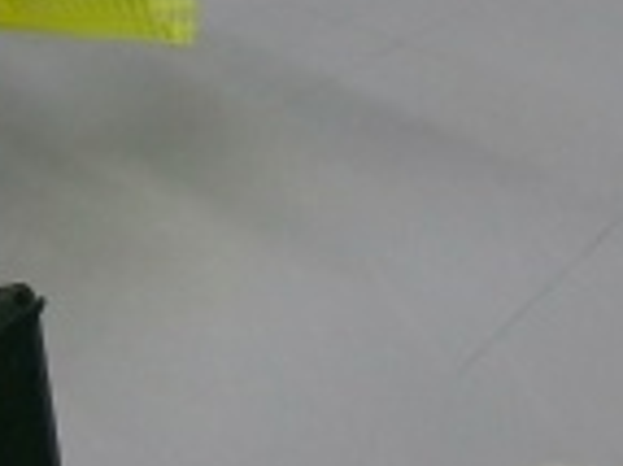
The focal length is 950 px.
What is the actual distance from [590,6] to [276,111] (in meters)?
0.153

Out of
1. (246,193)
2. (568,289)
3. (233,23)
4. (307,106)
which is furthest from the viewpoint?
(233,23)

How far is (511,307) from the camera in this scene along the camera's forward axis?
9.24 inches

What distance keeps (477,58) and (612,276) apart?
5.22 inches

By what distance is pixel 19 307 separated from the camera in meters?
0.084

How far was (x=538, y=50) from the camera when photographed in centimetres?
35.5

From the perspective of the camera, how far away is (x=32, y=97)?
1.080 feet

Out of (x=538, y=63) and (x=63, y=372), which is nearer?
(x=63, y=372)

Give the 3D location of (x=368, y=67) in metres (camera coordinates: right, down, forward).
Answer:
(0.021, -0.059, 0.345)

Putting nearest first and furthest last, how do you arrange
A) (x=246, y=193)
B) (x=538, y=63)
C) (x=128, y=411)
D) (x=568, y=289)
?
(x=128, y=411) → (x=568, y=289) → (x=246, y=193) → (x=538, y=63)

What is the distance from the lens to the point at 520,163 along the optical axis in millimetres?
290

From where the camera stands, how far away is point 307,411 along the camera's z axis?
0.208 m

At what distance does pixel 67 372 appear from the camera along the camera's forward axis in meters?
0.222

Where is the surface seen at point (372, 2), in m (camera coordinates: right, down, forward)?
(0.026, -0.094, 0.393)

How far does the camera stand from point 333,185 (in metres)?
0.282

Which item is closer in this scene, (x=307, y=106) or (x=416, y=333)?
(x=416, y=333)

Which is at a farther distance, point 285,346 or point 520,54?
point 520,54

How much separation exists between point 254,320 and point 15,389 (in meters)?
0.154

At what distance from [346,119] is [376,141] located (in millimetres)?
16

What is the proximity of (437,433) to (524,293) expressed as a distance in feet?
0.178

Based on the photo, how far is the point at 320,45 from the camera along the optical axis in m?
0.361

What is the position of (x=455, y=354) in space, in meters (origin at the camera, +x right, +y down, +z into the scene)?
(0.034, 0.029, 0.221)

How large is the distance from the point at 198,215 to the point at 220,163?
0.092 ft
